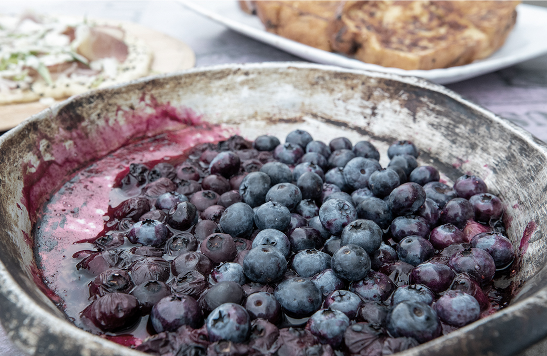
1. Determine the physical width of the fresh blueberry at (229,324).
1.4 cm.
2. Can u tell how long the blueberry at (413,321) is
1.7 cm.
